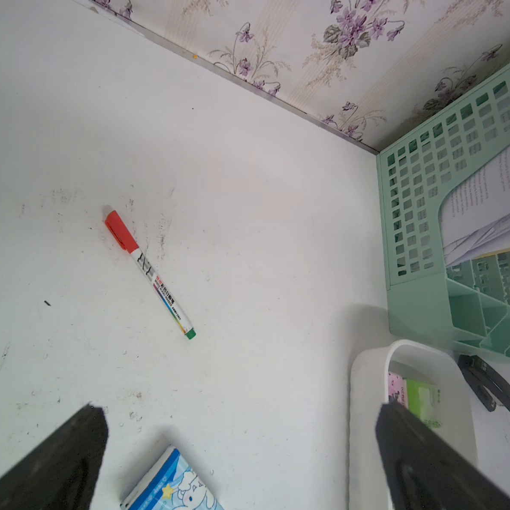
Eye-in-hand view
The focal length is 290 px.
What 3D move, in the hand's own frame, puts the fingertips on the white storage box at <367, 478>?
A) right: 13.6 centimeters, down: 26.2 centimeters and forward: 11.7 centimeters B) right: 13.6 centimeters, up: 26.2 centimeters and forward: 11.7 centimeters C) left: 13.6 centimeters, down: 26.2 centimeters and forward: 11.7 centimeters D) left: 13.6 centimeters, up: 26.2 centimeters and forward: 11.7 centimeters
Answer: A
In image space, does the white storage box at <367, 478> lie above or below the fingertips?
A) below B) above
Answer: A
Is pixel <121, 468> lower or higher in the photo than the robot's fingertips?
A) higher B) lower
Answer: B
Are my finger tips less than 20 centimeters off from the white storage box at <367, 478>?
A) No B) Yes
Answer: A
